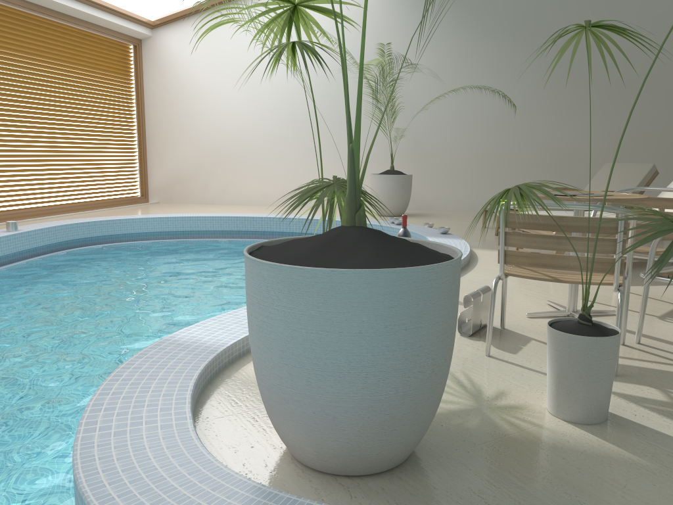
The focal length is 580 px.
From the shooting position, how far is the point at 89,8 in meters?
8.99

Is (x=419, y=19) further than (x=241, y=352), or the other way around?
(x=419, y=19)

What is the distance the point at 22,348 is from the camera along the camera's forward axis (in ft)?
11.7

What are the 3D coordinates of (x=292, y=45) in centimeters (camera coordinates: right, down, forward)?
(-19, -88, 248)

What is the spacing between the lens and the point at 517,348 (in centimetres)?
287

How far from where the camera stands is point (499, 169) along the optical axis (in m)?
9.55

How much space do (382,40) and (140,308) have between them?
6.90 m

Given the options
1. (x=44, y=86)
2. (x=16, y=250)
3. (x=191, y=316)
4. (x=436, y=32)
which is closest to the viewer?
(x=191, y=316)

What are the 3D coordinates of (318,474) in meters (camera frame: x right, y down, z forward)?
(-0.05, 0.65, 1.72)

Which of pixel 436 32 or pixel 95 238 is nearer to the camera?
pixel 95 238

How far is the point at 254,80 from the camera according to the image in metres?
10.4

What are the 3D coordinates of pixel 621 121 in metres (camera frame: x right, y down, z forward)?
(4.40, -2.03, 9.01)

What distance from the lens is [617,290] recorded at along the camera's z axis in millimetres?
2584

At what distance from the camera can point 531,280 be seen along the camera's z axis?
4441mm

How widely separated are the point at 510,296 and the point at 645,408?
1765mm

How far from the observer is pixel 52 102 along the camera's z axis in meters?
9.05

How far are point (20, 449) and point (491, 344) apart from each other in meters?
2.16

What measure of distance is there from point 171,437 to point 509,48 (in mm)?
8974

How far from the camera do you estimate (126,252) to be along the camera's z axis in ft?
23.2

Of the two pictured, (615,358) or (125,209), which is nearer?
(615,358)

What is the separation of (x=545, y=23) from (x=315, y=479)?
9.10m

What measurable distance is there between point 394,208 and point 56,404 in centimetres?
668

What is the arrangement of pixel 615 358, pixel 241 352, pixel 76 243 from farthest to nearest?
pixel 76 243 > pixel 241 352 > pixel 615 358
